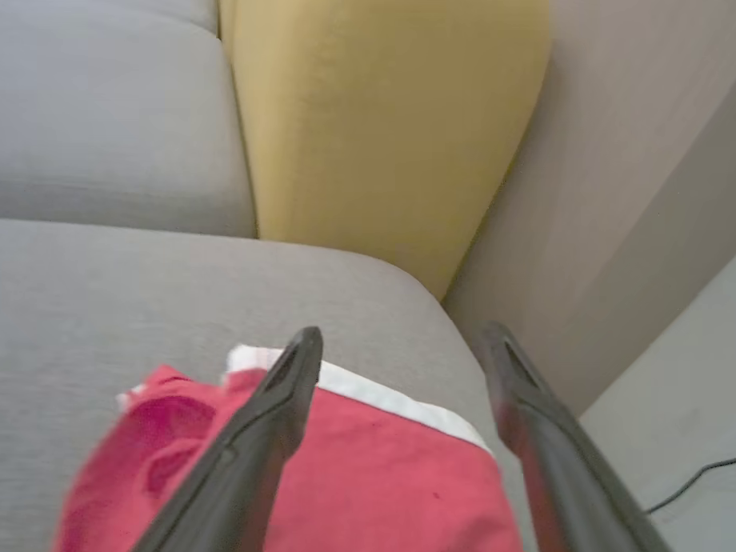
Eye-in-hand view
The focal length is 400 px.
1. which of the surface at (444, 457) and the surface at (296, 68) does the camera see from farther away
the surface at (296, 68)
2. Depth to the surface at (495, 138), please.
about 49.2 centimetres
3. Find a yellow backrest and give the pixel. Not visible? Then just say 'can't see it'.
(378, 107)
